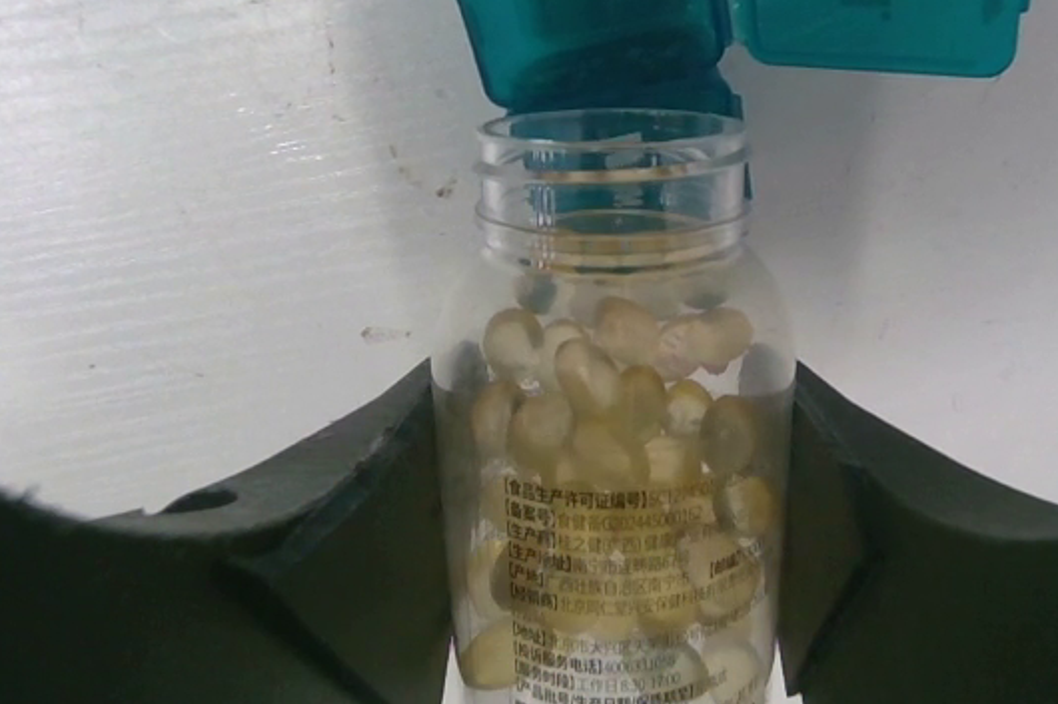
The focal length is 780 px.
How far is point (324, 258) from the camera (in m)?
0.165
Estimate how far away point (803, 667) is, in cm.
10.3
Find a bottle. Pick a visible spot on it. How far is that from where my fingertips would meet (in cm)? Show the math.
Where the fingertips would meet: at (616, 351), depth ≈ 14.9 cm
Bottle: at (613, 361), depth ≈ 9.4 cm
Forward = object depth - fingertip depth = 9.4 - 14.9 = -5.5 cm
Right of the fingertips ≈ 0.0 cm
Down from the fingertips ≈ -0.5 cm
Straight-line distance = √(forward² + right² + down²) = √((-5.5)² + 0.0² + (-0.5)²) = 5.5 cm
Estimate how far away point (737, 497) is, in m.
0.097
